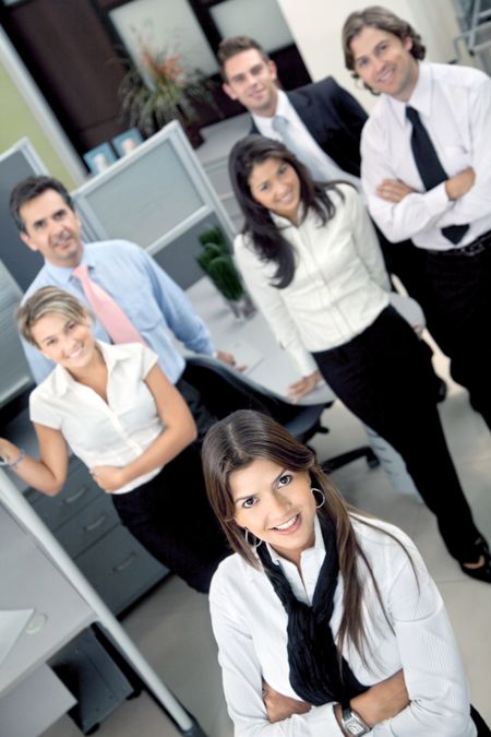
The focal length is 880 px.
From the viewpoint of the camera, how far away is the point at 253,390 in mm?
2699

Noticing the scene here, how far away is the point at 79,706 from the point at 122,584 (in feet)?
2.14

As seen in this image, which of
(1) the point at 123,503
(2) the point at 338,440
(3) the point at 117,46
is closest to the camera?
(1) the point at 123,503

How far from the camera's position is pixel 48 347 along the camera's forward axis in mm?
2227

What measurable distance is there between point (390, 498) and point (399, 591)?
177 cm

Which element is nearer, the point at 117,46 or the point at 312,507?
the point at 312,507

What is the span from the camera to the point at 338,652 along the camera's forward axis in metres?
1.50

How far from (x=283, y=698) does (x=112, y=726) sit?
1.55m

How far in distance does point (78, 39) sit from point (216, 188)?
1.62 m

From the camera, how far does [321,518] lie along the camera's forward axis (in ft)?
4.84

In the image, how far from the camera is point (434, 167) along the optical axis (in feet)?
7.47

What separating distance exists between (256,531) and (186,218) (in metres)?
2.53

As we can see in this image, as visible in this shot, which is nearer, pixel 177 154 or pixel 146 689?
pixel 146 689

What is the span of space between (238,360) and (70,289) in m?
0.68

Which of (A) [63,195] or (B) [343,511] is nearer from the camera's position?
(B) [343,511]

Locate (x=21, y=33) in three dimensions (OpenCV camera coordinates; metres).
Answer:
(-1.66, -2.47, 6.48)

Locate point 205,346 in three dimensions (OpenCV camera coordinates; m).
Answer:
(-0.14, -0.07, 2.98)

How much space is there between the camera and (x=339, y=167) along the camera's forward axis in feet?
9.20

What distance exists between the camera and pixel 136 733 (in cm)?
284

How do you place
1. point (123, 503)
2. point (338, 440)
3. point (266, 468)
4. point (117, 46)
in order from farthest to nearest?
1. point (117, 46)
2. point (338, 440)
3. point (123, 503)
4. point (266, 468)

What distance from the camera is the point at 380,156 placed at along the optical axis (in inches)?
93.0

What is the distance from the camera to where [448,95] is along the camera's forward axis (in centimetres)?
220

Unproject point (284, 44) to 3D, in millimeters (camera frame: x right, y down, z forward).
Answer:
(263, -2198, 5949)
